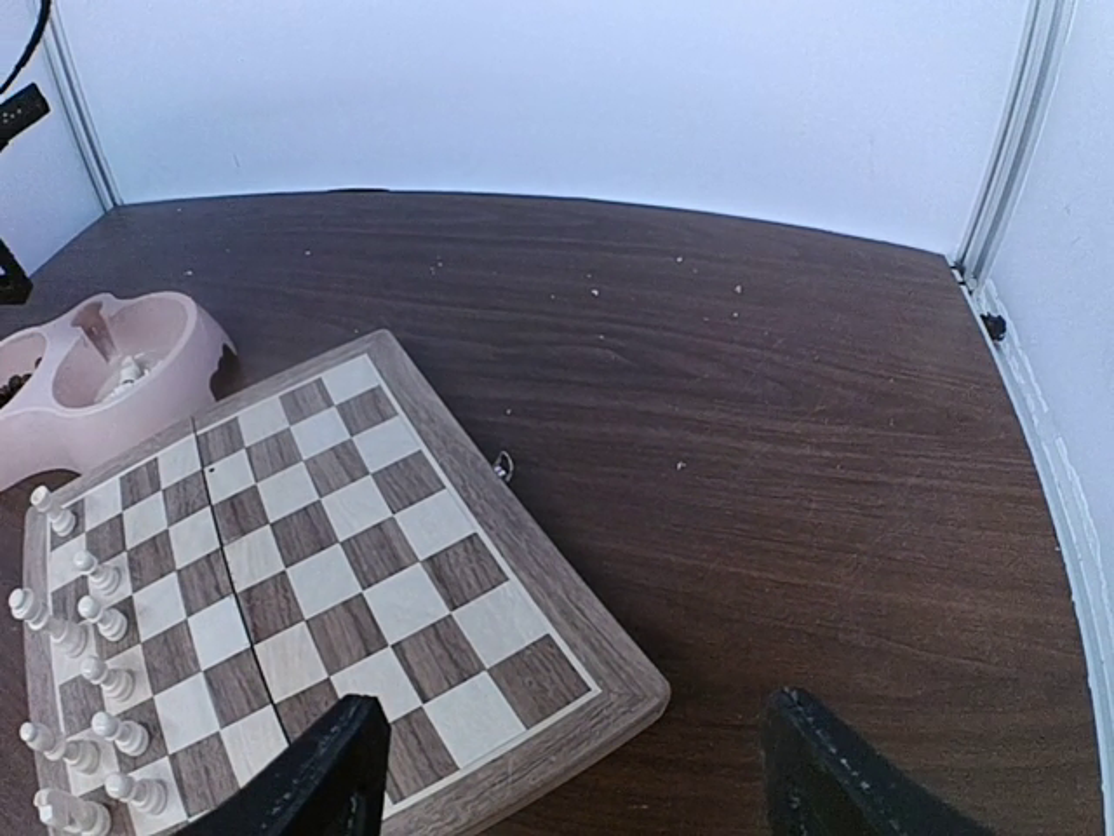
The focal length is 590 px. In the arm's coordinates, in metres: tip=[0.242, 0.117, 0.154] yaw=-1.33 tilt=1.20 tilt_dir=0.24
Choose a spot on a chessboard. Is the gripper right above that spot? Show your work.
Chessboard: at (315, 540)
Spot straight below the gripper: (586, 817)
Gap right in the image ≈ -0.126 m
Gap up in the image ≈ 0.119 m
Image right, in the arm's axes = (cos(yaw), sin(yaw)) = (cos(-1.33), sin(-1.33)) = (0.238, -0.971)
Image up, in the arm's axes = (-sin(yaw), cos(yaw)) = (0.971, 0.238)
Move = gap right · image right + gap up · image up = -0.126 · (0.238, -0.971) + 0.119 · (0.971, 0.238) = (0.086, 0.151) m
Goal = tip + move = (0.242, 0.117) + (0.086, 0.151) = (0.328, 0.268) m
Distance to move = √(0.086² + 0.151²) = 0.174 m
Lined up (within 0.02 m)? 0.174 ≥ 0.02, so no
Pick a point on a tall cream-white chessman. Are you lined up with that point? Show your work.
Tall cream-white chessman: at (63, 521)
Spot straight below the gripper: (586, 817)
Gap right in the image ≈ -0.306 m
Gap up in the image ≈ 0.115 m
Image right, in the arm's axes = (cos(yaw), sin(yaw)) = (cos(-1.33), sin(-1.33)) = (0.238, -0.971)
Image up, in the arm's axes = (-sin(yaw), cos(yaw)) = (0.971, 0.238)
Move = gap right · image right + gap up · image up = -0.306 · (0.238, -0.971) + 0.115 · (0.971, 0.238) = (0.039, 0.324) m
Goal = tip + move = (0.242, 0.117) + (0.039, 0.324) = (0.281, 0.441) m
Distance to move = √(0.039² + 0.324²) = 0.326 m
Lined up (within 0.02 m)? 0.326 ≥ 0.02, so no
